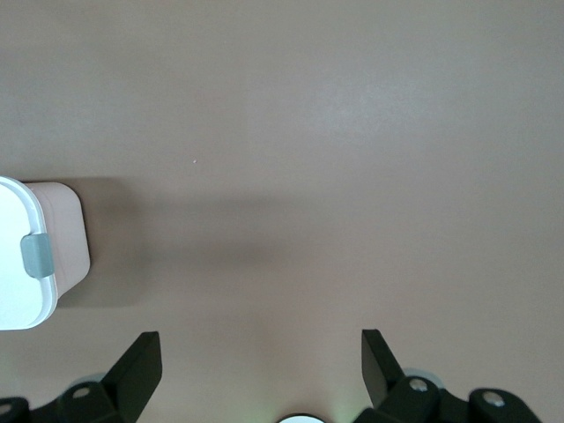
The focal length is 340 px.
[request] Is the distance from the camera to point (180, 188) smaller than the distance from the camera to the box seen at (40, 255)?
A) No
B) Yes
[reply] A)
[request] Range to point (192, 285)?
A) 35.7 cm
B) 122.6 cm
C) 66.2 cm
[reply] C)
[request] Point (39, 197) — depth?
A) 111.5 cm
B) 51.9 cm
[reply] B)
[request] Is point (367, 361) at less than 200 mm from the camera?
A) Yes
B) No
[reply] A)
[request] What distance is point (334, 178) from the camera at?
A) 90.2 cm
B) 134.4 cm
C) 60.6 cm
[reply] C)
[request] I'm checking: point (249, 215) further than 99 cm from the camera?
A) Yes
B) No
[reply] B)
